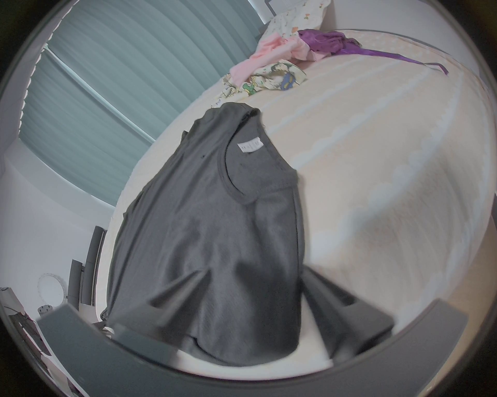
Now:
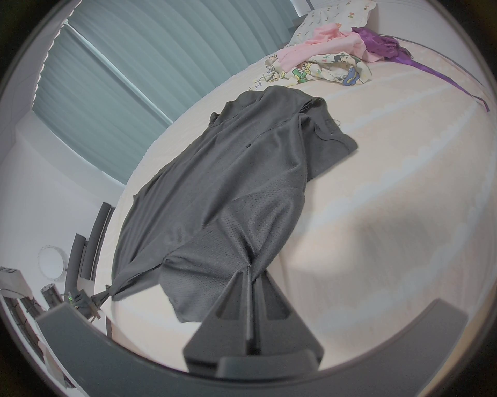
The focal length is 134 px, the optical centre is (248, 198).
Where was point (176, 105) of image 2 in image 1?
[156, 123]
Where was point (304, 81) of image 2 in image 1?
[254, 92]
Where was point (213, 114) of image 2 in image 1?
[184, 132]
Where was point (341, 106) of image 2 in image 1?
[273, 111]
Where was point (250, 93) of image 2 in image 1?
[211, 110]
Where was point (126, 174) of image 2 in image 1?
[114, 196]
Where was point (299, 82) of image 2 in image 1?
[249, 94]
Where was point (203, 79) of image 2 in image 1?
[179, 96]
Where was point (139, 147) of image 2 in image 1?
[125, 167]
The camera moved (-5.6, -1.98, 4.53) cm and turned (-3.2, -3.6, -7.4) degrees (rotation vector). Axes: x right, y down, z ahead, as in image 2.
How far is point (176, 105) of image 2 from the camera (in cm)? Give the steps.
In image 1: (156, 123)
Lens distortion: too large to triangulate
Depth by eye: about 119.6 cm
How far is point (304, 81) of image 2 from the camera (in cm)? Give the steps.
In image 1: (254, 92)
Lens distortion: too large to triangulate
Depth by eye: about 21.4 cm
